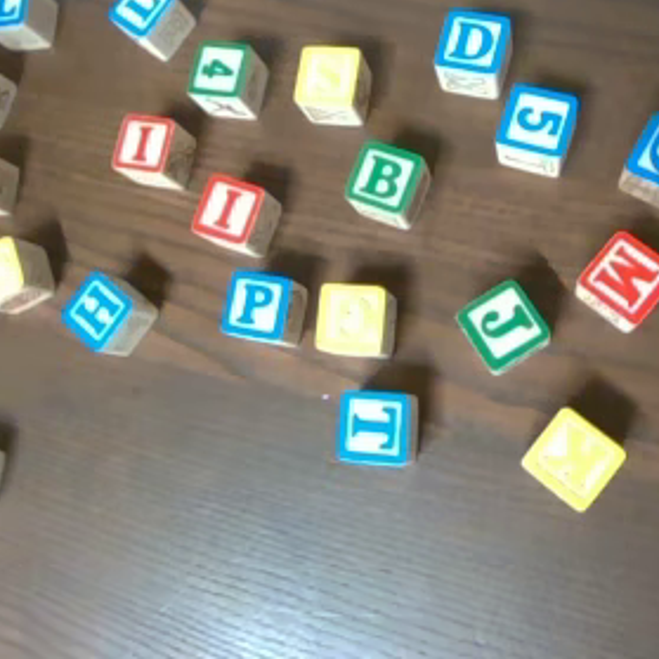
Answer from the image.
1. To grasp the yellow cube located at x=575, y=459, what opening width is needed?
3.1 cm
